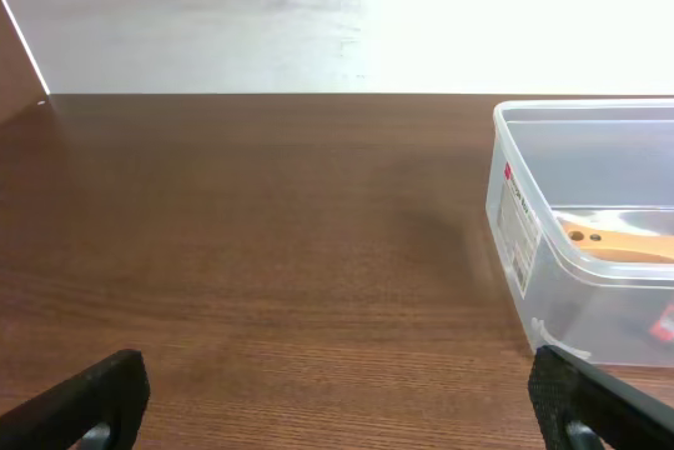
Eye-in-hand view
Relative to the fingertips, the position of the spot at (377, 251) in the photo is higher.
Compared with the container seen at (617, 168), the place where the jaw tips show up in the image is lower.
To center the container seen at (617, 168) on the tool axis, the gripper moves 23.3 cm right and 3.4 cm down.
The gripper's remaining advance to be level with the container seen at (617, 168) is 25.8 cm.
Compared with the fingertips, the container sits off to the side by 23.3 cm right.
